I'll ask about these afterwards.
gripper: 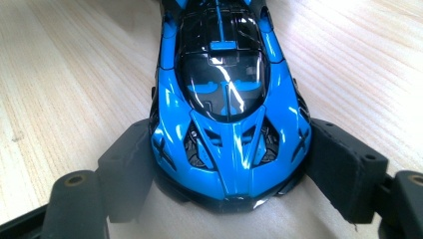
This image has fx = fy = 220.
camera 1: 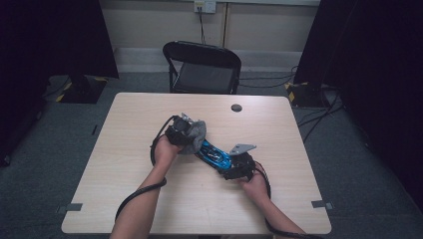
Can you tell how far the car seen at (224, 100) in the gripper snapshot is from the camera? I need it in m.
around 0.081 meters
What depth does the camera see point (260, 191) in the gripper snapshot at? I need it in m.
around 0.083 meters
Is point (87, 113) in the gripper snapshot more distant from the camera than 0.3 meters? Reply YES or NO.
NO
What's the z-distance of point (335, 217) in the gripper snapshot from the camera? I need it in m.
around 0.093 meters
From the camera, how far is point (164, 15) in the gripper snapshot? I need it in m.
around 0.105 meters
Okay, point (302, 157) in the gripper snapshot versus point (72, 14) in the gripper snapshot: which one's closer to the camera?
point (302, 157) in the gripper snapshot
